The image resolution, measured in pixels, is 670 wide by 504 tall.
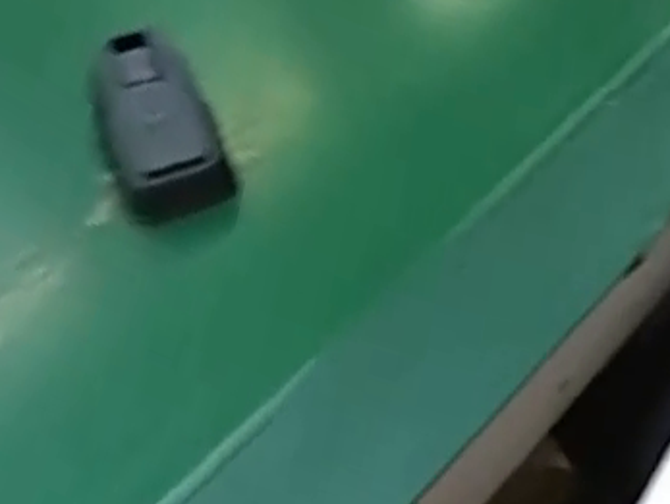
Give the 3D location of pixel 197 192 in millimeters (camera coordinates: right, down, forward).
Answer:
(-50, -22, 417)

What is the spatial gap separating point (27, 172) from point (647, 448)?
0.606 m

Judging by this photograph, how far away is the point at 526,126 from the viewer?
1047mm

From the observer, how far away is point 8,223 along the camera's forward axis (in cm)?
104.1

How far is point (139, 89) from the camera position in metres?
0.420

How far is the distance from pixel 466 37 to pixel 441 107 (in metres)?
0.136

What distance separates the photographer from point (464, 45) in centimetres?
94.8

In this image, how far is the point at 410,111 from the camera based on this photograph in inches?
42.98

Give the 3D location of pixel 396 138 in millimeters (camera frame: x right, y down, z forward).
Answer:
(64, -116, 1127)

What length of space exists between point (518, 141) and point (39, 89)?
441 mm

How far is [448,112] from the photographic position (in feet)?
3.483

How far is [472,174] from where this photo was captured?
1128mm

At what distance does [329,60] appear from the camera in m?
1.059

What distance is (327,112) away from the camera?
1.107 meters

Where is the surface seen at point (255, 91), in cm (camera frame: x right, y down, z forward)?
(-7.7, -15.9, 111.7)
